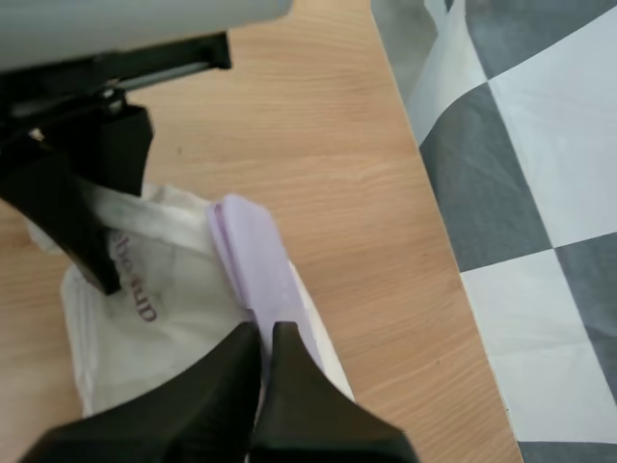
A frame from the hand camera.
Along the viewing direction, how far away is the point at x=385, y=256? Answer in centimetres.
approximately 31.8 centimetres
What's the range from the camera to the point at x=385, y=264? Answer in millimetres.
approximately 315 millimetres
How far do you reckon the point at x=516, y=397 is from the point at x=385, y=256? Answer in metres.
approximately 0.175 metres
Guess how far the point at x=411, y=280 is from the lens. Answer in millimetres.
approximately 323 millimetres
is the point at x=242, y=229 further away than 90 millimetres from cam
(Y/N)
Y
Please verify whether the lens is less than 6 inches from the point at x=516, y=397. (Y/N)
N
